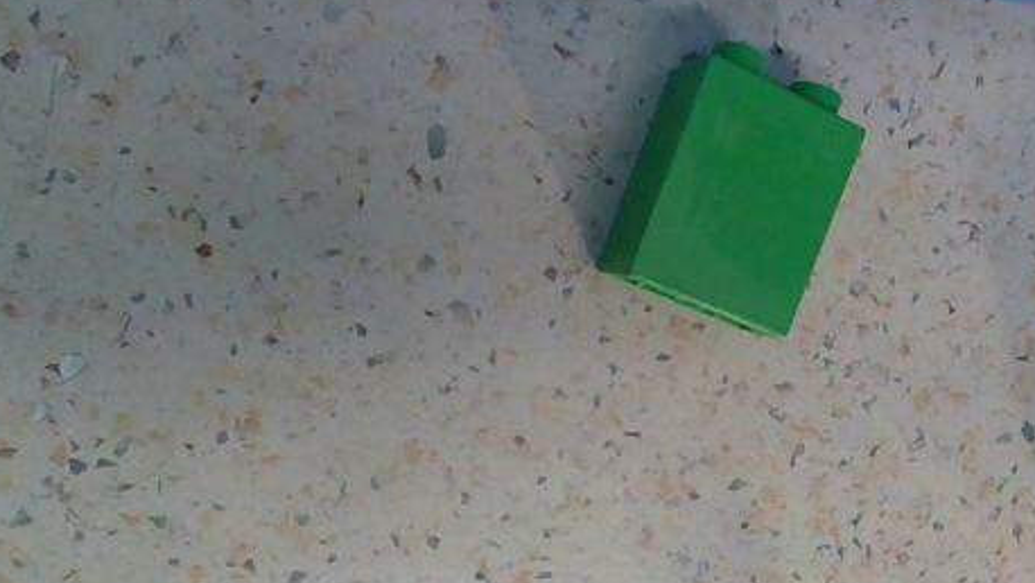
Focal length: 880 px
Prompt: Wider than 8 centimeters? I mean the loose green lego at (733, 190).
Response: No

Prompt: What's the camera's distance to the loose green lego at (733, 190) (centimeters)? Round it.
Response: The camera is separated from the loose green lego at (733, 190) by 14 centimeters.

